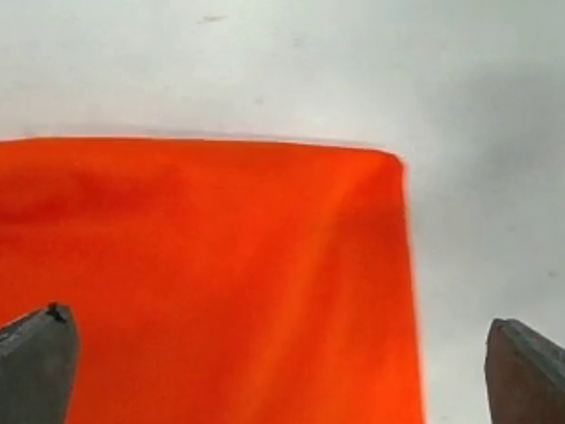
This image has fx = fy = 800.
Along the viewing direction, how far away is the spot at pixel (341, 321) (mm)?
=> It's 391 millimeters away.
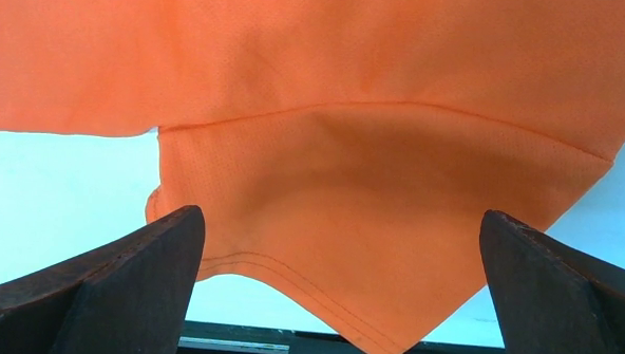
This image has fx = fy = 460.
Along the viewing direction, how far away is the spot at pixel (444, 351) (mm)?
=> It's 219 millimeters away.
